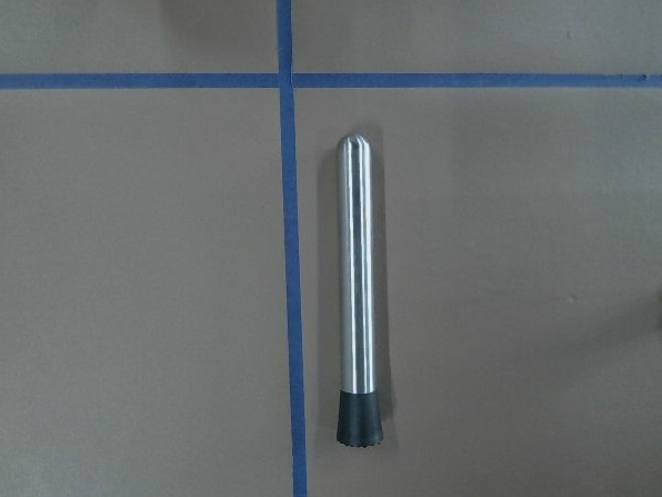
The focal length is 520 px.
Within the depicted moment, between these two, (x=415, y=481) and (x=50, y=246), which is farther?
(x=415, y=481)

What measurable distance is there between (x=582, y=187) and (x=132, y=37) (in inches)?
13.09

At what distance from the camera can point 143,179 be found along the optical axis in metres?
0.346

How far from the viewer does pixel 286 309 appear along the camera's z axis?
360mm

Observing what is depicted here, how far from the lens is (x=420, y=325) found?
37.1 centimetres

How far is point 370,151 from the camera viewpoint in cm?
35.1

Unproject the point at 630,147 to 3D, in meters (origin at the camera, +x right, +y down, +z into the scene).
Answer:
(0.222, -0.075, 0.385)

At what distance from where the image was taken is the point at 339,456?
0.367m

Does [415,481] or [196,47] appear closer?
[196,47]

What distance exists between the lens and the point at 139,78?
1.128 feet

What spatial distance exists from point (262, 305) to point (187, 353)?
6.1 centimetres

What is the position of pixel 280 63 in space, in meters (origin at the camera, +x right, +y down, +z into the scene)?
(-0.035, -0.126, 0.354)

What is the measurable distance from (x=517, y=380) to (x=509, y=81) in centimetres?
21.7

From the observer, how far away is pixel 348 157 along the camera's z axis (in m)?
0.346

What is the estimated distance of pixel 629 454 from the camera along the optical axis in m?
0.392

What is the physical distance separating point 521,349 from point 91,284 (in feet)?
1.006

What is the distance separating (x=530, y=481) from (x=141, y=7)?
0.434 m

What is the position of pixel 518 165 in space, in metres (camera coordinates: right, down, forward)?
(0.135, -0.060, 0.376)

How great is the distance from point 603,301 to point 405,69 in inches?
8.85

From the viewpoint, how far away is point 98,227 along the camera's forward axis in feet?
1.128
